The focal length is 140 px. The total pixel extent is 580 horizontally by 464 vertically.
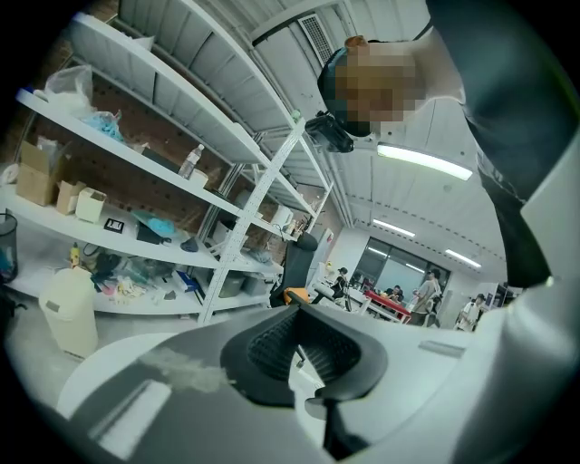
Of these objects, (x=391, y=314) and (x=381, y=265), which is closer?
(x=391, y=314)

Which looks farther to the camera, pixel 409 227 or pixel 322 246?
pixel 409 227

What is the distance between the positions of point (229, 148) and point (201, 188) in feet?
1.615

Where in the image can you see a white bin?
[68, 307]

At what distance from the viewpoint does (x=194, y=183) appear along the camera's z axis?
0.626 m

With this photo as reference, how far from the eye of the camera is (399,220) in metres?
2.862

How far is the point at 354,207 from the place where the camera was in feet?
12.892

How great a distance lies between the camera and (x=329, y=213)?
365.1cm

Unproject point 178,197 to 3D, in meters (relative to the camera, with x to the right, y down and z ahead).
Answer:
(-1.050, -0.341, 1.017)

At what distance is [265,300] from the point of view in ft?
5.165

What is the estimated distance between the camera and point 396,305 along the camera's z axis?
1.698m

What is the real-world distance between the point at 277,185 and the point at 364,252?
4422mm

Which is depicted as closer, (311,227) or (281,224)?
(281,224)

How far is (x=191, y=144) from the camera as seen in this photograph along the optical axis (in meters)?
0.914

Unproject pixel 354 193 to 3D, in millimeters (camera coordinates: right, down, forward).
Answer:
(1567, -1043, 3253)

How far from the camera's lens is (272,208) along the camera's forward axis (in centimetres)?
199.3

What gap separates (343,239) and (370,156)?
337.6cm

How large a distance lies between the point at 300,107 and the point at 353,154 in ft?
4.052
